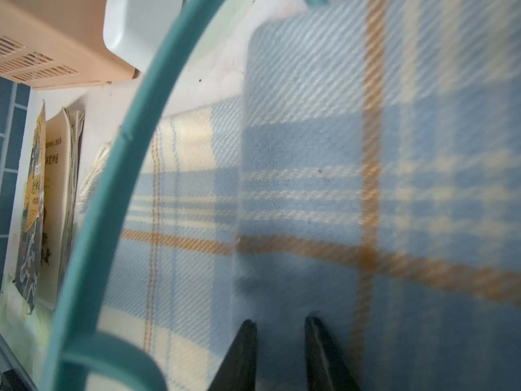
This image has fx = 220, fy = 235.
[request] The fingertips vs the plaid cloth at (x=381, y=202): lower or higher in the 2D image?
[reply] lower
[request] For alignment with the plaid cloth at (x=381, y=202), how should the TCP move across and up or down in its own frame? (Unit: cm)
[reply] 3.8 centimetres right / 5.2 centimetres up
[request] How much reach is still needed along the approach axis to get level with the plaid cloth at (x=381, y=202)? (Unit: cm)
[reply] 0.9 centimetres
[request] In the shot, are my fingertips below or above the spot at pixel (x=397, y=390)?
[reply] above
